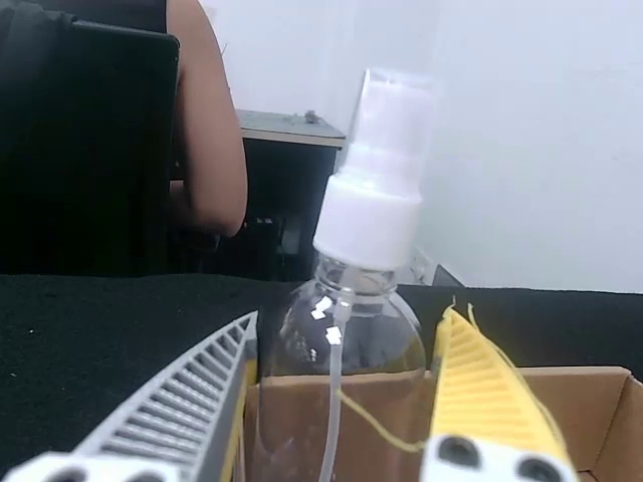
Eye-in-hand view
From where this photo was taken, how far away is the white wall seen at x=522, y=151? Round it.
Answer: roughly 96 centimeters
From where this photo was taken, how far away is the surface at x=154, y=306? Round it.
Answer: roughly 30 centimeters
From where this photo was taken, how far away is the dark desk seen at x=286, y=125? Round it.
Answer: roughly 144 centimeters
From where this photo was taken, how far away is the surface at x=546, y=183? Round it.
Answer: roughly 90 centimeters
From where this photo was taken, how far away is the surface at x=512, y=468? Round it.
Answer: roughly 7 centimeters
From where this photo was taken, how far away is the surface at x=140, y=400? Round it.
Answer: roughly 9 centimeters
